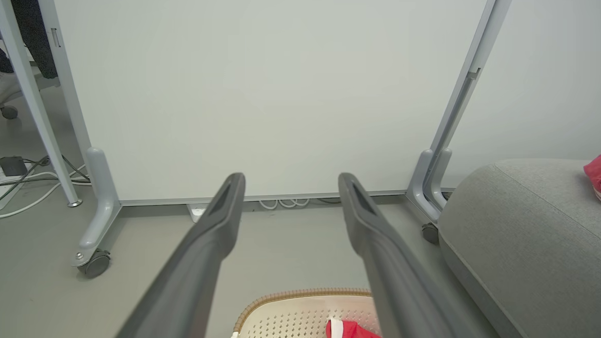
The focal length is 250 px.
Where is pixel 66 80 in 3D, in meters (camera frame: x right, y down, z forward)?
(-0.500, -0.190, 0.510)

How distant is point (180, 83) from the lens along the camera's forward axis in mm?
562

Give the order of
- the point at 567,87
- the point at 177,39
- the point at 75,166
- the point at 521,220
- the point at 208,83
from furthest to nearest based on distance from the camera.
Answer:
the point at 75,166 → the point at 567,87 → the point at 208,83 → the point at 177,39 → the point at 521,220

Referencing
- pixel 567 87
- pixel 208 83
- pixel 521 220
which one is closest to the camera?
pixel 521 220

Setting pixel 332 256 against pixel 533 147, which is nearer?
pixel 332 256

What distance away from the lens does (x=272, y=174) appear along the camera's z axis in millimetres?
743

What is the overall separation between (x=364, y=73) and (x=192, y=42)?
0.409 meters

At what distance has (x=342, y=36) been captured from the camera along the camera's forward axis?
575mm

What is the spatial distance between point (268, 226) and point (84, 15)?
66.0 cm

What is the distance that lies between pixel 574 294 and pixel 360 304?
1.081 ft

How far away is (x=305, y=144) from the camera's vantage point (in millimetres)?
713

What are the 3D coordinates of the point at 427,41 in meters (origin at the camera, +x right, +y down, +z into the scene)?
(0.322, -0.323, 0.622)

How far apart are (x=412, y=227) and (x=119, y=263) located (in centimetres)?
85.7

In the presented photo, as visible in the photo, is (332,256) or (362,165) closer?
(332,256)

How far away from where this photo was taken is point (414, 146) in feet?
2.619

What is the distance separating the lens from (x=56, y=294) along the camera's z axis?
528 millimetres

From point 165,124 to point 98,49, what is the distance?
196 mm

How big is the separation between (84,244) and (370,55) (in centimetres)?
81.0

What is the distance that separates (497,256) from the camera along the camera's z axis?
19.59 inches

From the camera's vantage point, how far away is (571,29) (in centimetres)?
67.3

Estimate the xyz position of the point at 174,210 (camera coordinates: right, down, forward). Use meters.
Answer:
(-0.400, 0.131, 0.796)

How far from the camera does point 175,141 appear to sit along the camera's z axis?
2.076ft
